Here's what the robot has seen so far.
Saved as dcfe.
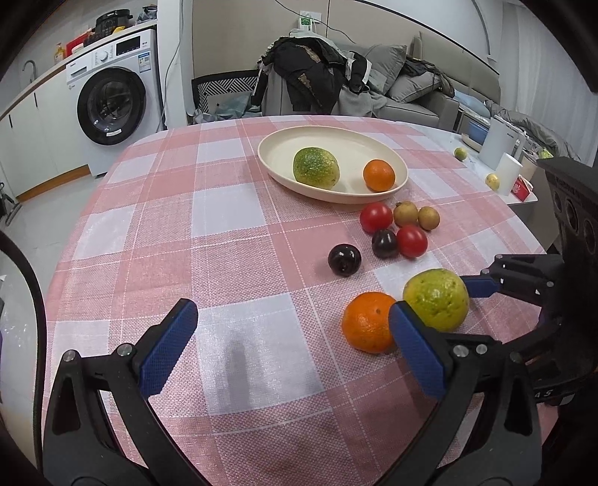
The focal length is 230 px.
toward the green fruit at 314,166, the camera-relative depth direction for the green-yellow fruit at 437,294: farther
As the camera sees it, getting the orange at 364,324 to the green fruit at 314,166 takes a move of 2 centimeters to the left, 12 centimeters up and 10 centimeters forward.
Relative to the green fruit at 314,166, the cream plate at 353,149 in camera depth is farther.
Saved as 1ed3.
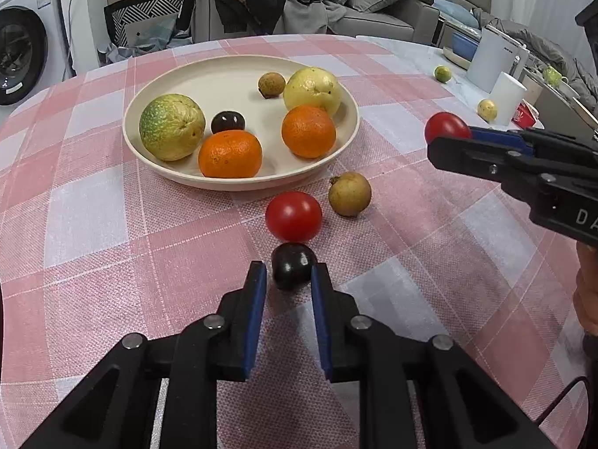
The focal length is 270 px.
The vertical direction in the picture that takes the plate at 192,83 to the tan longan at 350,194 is down.
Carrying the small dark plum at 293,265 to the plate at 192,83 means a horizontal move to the left in the frame.
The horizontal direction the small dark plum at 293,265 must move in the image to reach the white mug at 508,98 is right.
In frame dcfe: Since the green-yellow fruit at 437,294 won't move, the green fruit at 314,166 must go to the right in the image to meet it.
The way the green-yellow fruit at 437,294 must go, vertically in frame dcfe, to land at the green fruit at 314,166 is up.
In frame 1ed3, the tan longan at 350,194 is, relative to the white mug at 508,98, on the left.
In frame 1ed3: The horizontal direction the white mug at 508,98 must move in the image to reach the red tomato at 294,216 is left.
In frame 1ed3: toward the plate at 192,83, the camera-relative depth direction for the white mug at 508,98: closer
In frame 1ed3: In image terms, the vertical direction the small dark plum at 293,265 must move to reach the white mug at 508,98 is up.
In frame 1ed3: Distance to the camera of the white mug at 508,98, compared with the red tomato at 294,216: farther.
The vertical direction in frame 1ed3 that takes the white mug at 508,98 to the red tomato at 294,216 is down.
